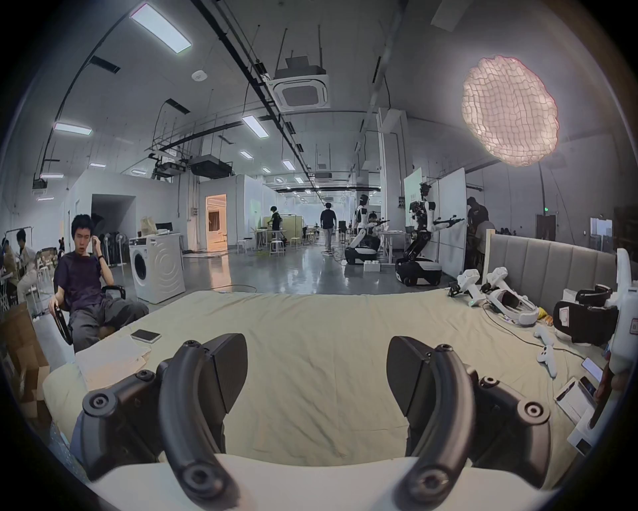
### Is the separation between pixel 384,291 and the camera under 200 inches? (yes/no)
yes

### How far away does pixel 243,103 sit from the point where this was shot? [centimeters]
about 364 centimeters

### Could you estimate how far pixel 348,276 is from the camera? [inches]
about 130 inches

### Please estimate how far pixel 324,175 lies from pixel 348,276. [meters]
about 5.41 meters

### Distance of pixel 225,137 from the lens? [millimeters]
about 5636 millimeters

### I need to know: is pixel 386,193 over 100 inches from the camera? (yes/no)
yes

